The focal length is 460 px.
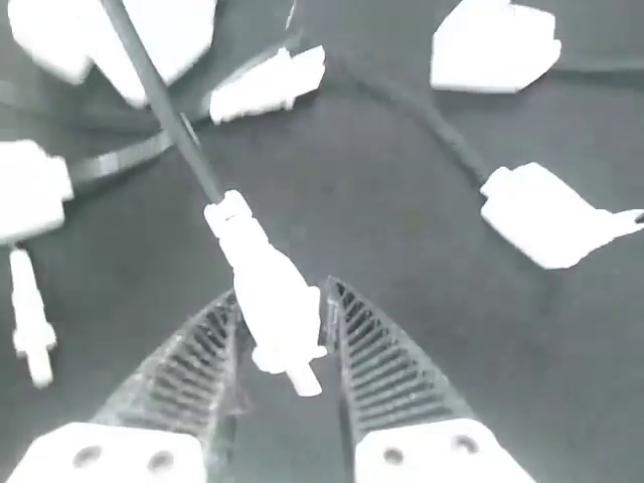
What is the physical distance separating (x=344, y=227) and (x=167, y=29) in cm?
11.9

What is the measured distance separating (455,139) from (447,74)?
0.104 ft

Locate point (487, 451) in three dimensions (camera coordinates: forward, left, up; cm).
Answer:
(7.4, -2.7, -3.5)

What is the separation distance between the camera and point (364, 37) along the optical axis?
0.228 meters

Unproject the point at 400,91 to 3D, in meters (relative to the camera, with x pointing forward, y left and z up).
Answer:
(0.231, -0.042, 0.072)

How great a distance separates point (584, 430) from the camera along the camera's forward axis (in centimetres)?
24.0

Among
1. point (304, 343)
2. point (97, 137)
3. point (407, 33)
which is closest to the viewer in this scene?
point (304, 343)

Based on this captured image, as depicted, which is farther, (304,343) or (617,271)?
(617,271)

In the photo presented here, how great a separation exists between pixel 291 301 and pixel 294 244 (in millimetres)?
104

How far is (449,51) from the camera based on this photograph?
0.712ft

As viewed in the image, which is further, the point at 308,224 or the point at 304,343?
the point at 308,224

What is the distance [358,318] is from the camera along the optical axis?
0.363ft

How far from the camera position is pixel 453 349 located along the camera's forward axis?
0.232m

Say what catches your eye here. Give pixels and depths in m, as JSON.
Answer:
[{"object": "white two-prong plug", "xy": [271, 288], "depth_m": 0.118}]

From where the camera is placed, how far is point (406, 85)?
23.1cm

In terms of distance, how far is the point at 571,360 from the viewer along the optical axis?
24.1 centimetres

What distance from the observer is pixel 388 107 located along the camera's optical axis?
0.230 metres

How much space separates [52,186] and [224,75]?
0.091m
